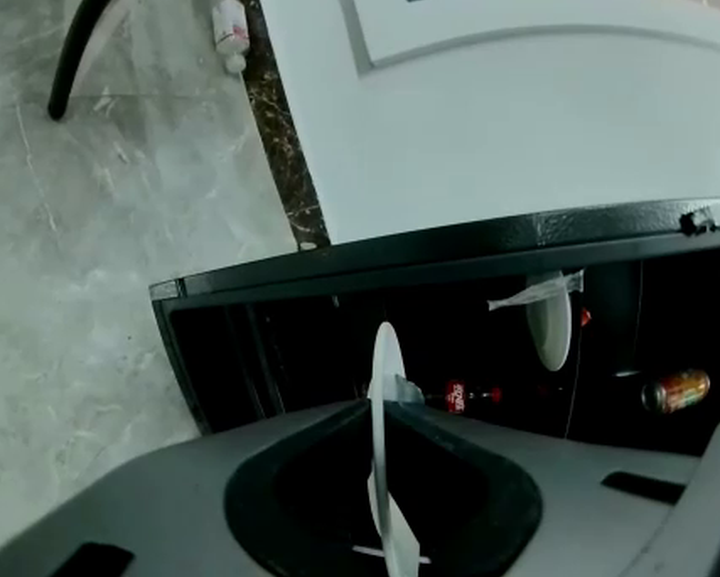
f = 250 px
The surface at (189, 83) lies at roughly 31.5 cm from the camera.
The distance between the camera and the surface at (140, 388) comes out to 24.6 cm.
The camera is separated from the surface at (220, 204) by 39.2 cm.
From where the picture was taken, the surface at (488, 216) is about 42.4 cm away.
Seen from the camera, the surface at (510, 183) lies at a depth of 38.7 cm.
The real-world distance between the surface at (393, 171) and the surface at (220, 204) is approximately 31.6 cm.
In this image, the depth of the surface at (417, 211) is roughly 46.3 cm.
